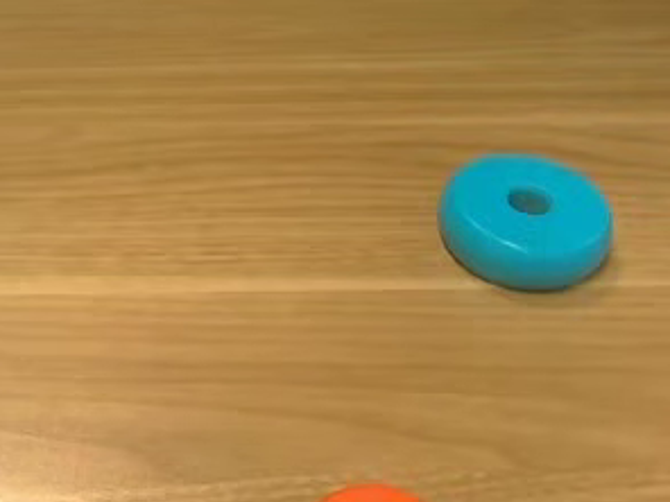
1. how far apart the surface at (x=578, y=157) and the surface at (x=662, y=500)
0.174 meters
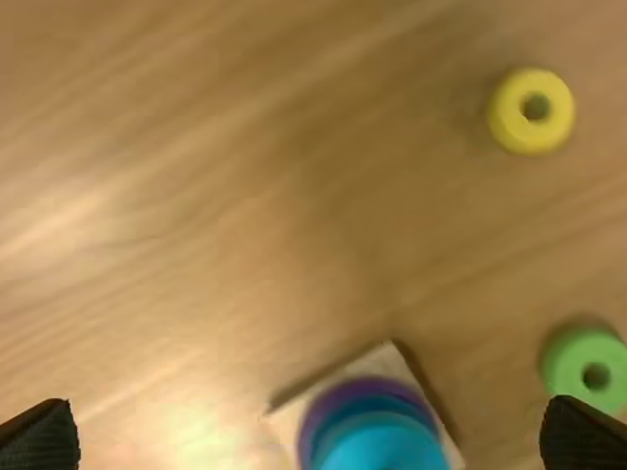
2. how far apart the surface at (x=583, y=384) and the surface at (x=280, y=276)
0.185 meters
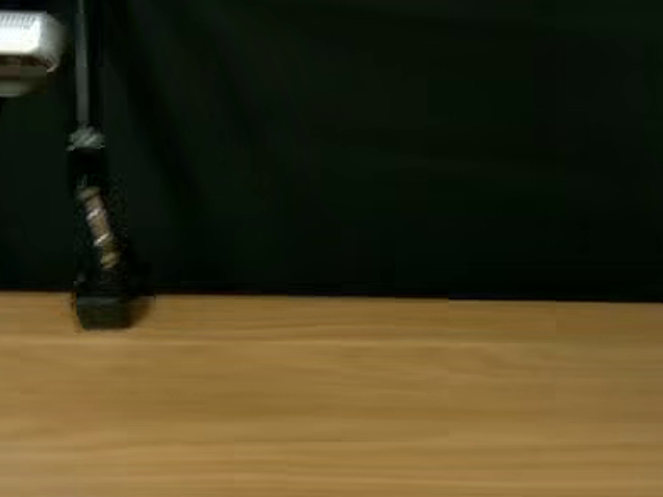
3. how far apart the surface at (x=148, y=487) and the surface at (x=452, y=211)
0.391 meters
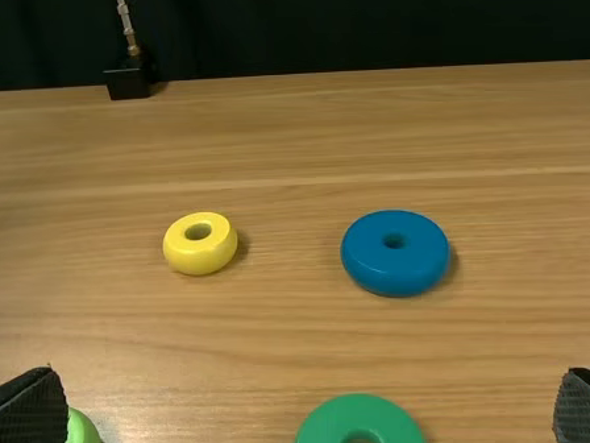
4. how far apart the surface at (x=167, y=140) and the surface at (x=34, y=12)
0.372 meters
